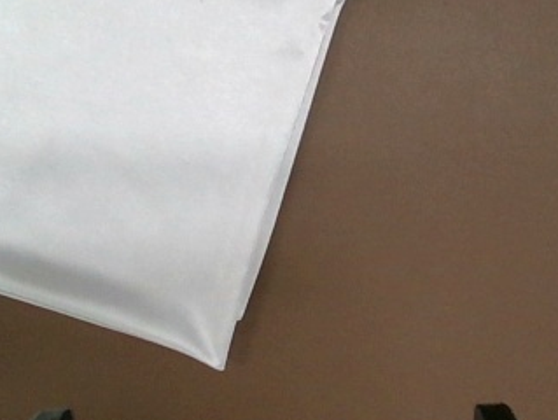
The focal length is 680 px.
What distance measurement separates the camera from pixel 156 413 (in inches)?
23.54

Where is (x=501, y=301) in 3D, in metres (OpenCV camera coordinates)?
(0.187, 0.077, 0.562)

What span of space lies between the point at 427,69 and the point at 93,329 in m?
0.354

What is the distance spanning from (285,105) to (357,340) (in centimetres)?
20.5

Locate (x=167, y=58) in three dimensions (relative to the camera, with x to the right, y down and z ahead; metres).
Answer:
(-0.090, -0.123, 0.551)

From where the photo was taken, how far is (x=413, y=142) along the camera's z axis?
0.548 m

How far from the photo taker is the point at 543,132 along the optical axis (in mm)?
539

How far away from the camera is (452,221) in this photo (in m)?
0.555

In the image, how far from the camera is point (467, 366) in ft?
1.877

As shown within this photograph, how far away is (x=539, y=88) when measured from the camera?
21.01 inches

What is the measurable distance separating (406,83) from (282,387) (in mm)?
277

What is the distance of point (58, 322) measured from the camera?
591 millimetres

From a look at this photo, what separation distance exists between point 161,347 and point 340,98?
0.845 feet

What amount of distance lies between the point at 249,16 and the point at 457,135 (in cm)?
19.5

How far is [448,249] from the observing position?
559mm

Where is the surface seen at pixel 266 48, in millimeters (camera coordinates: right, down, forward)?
(-9, -131, 542)

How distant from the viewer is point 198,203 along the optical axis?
0.564 meters

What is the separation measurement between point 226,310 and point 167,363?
7.2cm

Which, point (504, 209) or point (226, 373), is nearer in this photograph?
point (504, 209)
